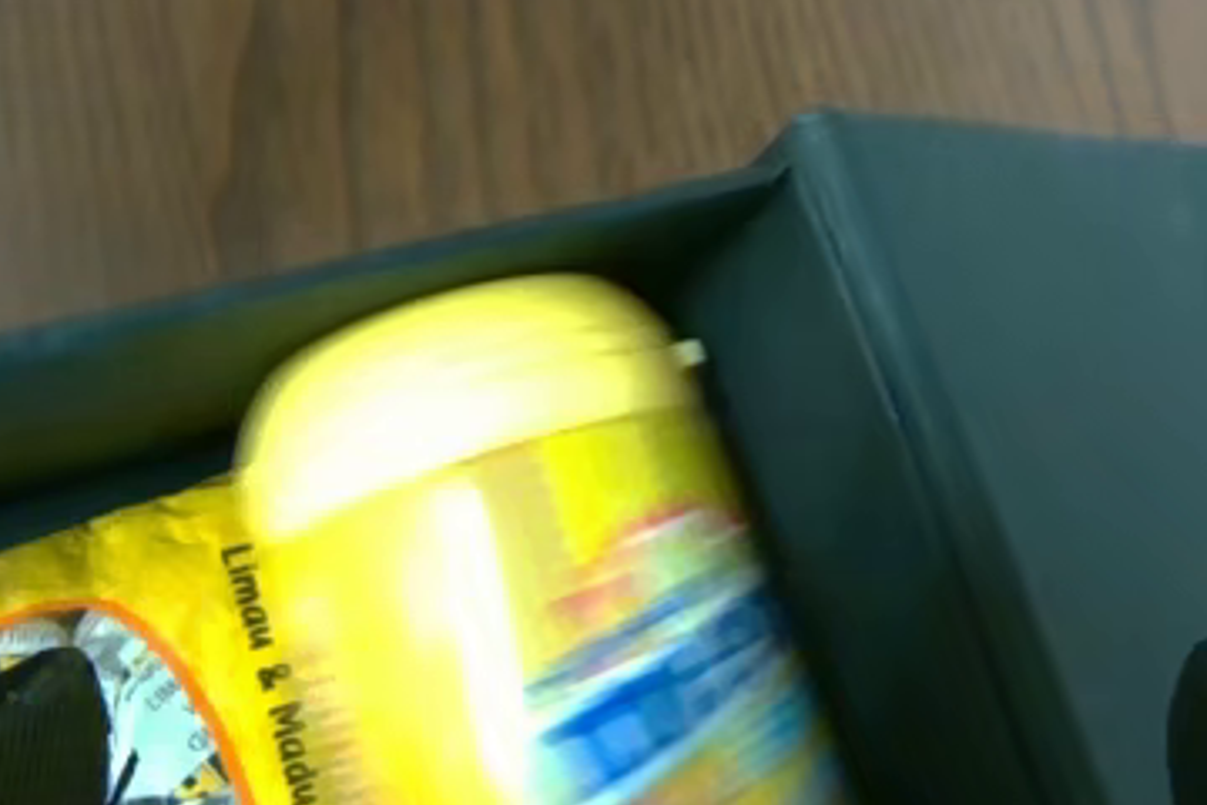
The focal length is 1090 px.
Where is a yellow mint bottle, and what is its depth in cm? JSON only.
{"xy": [544, 779], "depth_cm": 11.2}
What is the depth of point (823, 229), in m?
0.127
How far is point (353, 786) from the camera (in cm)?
12.2
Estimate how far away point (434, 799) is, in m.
0.115
